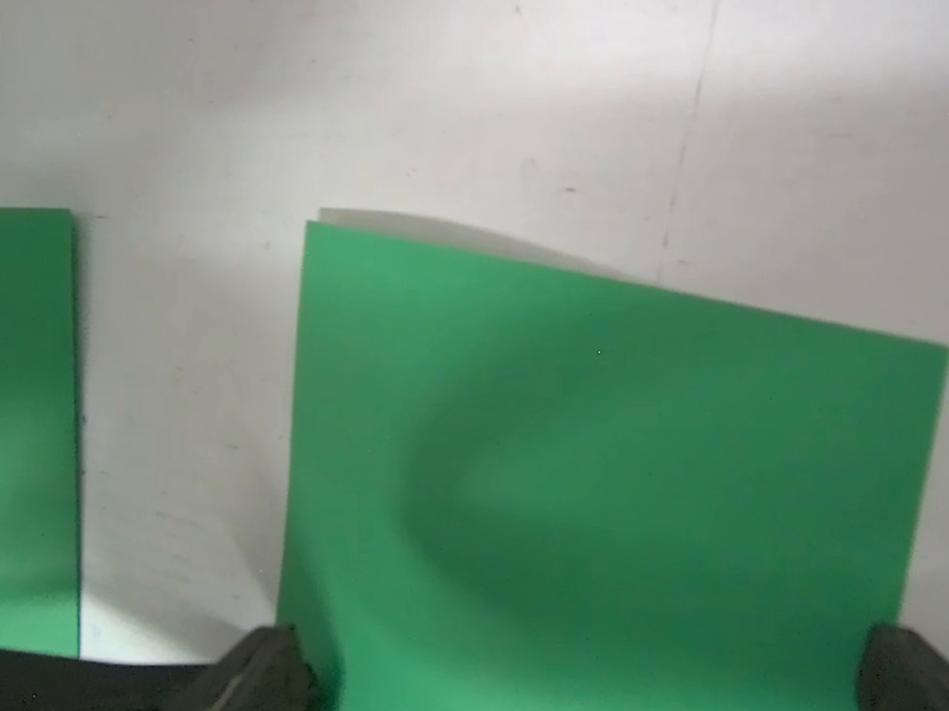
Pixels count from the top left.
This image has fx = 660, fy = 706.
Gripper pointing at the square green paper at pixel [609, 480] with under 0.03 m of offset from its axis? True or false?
true
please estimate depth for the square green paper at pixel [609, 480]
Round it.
about 0.11 m
